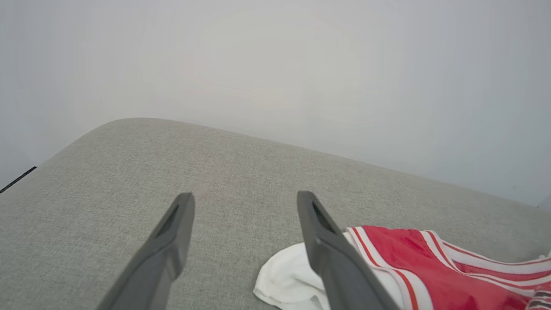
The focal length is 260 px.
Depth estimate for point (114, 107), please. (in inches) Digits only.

21.9

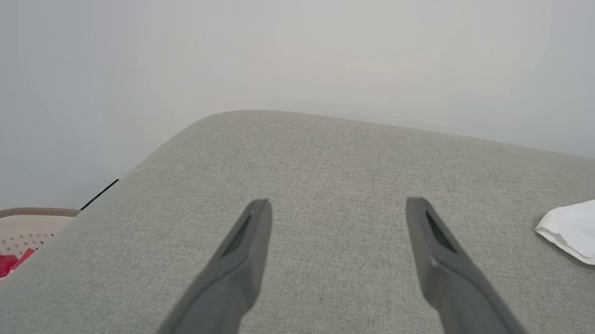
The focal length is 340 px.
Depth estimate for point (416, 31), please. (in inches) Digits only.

18.9

